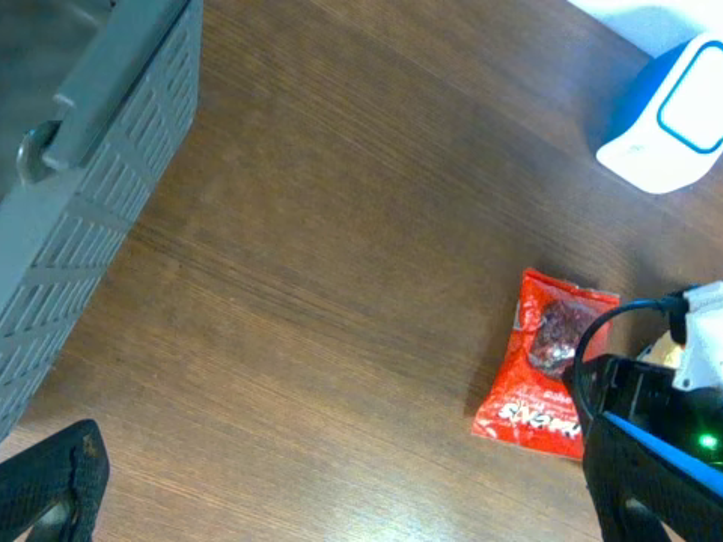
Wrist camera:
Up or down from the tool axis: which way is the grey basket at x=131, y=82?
It's up.
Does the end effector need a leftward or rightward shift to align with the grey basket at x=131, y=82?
I'm going with left.
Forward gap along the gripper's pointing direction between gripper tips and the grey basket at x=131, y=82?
About 0.101 metres.
